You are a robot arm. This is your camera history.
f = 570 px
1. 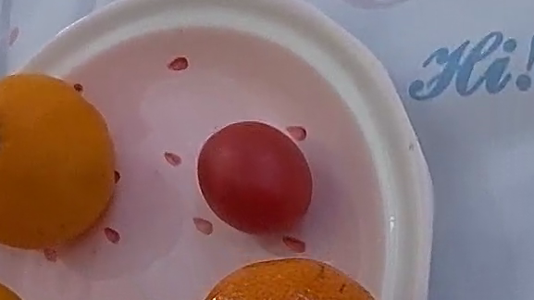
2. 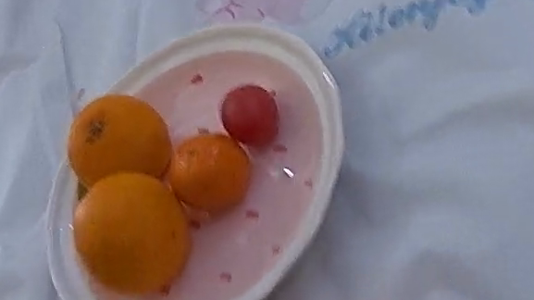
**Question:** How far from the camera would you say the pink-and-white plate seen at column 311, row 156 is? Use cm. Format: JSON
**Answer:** {"answer_cm": 29.5}

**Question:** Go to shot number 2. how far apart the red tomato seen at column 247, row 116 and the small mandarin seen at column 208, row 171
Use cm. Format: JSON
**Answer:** {"answer_cm": 3.9}

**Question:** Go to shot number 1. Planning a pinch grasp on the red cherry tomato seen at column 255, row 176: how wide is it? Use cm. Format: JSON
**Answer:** {"answer_cm": 3.5}

